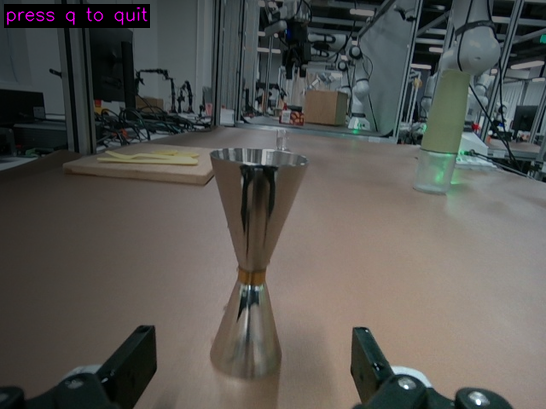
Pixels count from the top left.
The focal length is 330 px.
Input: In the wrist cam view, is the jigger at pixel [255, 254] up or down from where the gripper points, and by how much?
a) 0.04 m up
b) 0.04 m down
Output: a
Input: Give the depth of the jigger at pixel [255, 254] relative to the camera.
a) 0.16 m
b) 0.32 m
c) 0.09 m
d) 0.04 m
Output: a
